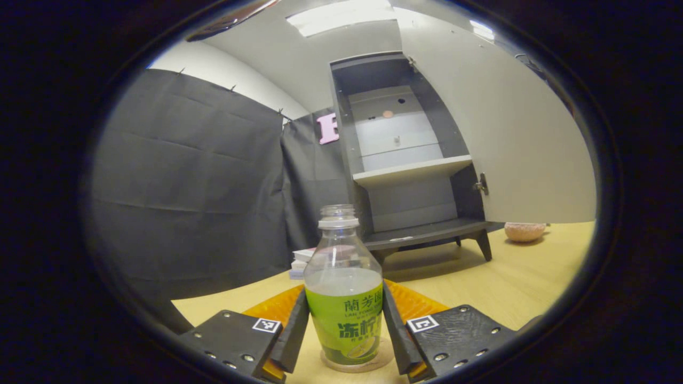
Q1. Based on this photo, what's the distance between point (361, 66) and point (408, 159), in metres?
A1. Around 0.434 metres.

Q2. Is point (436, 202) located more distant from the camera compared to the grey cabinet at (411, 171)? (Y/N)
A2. Y.

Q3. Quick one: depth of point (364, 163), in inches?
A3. Around 23.0 inches.

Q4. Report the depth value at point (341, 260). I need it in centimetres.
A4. Around 10.5 centimetres.

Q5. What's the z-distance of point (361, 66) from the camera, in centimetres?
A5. Around 45.3 centimetres.

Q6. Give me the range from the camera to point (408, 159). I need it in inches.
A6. Around 21.4 inches.

